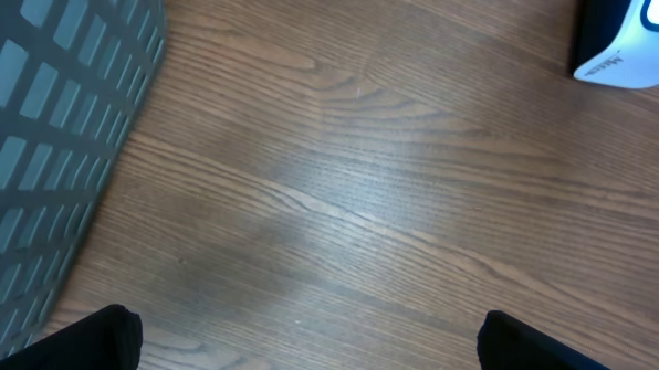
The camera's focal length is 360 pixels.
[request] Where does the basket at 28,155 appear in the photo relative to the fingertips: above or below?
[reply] In the photo, the basket at 28,155 is above the fingertips.
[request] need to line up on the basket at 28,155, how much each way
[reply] The sideways and vertical offset from the gripper's axis to the basket at 28,155 is 0.137 m left and 0.015 m up.
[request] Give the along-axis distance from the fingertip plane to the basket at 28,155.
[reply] The remaining forward travel before the fingers are even with the basket at 28,155 is 0.096 m.
